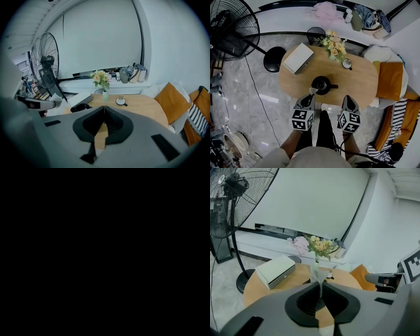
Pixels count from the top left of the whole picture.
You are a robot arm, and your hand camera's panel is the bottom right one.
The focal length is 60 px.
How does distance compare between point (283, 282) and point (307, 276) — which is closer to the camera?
point (283, 282)

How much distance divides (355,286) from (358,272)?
16.93 inches

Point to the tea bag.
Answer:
(316, 273)

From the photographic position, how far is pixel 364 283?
64.0cm

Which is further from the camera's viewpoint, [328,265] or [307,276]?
[328,265]

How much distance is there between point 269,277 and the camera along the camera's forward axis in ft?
0.861

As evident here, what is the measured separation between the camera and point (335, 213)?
82.8cm

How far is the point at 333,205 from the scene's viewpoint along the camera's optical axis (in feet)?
2.492

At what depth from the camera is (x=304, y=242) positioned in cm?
93.4

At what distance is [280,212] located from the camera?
0.693 m

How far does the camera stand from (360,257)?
109.9 centimetres

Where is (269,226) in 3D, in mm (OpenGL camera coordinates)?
(-844, 461, -925)

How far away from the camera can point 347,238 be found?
3.361 ft

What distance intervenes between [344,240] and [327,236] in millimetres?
377

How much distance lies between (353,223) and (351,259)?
2.389 feet

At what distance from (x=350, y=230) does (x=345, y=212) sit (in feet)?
1.107

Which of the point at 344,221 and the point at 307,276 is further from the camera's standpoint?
the point at 344,221

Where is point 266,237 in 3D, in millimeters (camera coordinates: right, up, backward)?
(-782, 226, -812)
